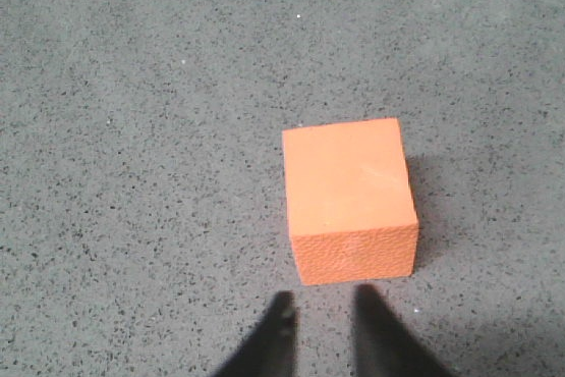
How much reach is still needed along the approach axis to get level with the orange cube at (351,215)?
10.9 cm
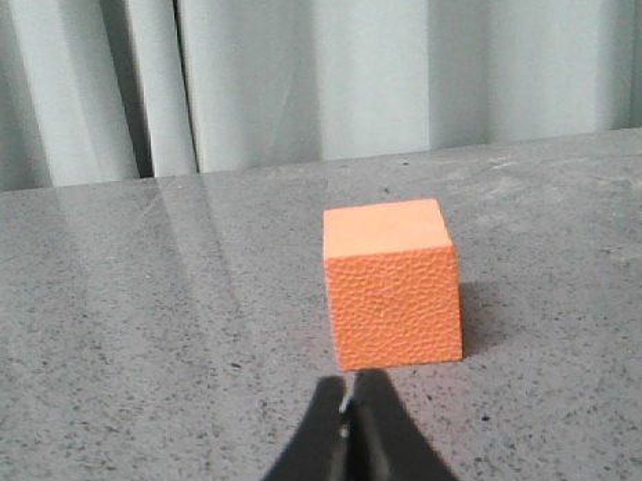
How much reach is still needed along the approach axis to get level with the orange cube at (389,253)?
17.8 cm
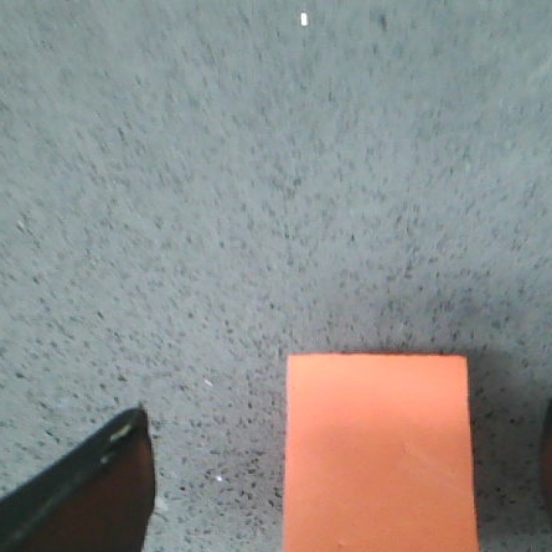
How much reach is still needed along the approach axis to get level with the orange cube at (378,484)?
5.6 cm
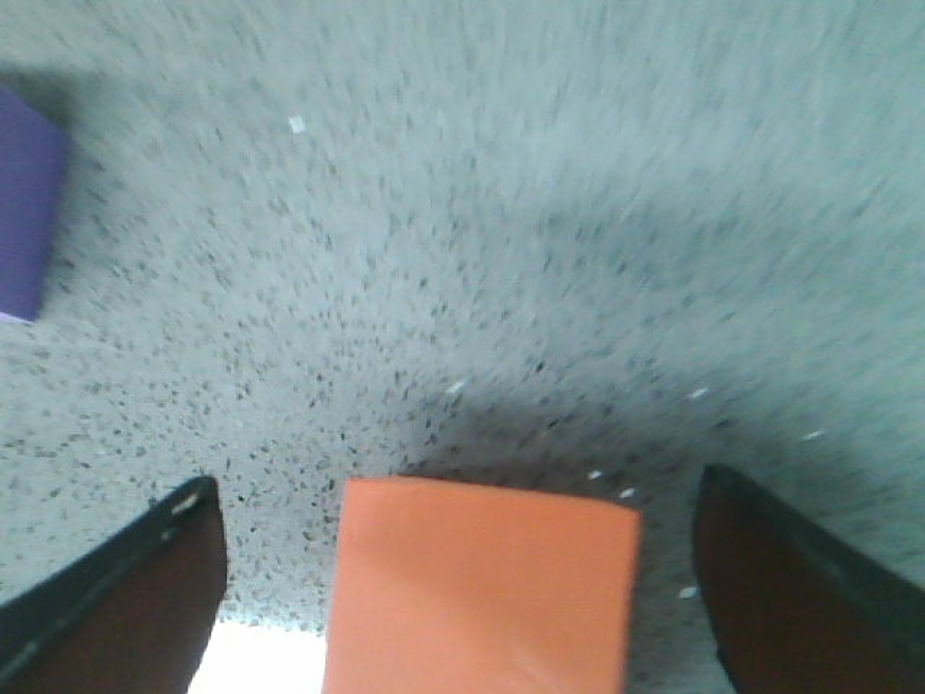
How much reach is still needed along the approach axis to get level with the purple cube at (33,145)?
11.1 cm
